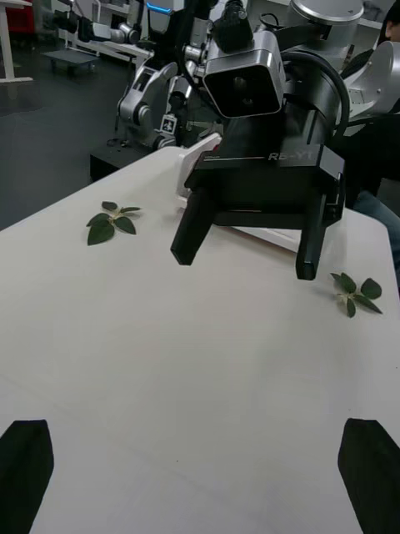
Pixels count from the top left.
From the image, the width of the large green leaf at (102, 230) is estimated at 0.05 m.
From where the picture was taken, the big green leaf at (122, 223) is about 0.67 m away.
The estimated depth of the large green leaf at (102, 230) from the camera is 0.63 m.
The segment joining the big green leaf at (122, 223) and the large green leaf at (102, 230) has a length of 0.05 m.
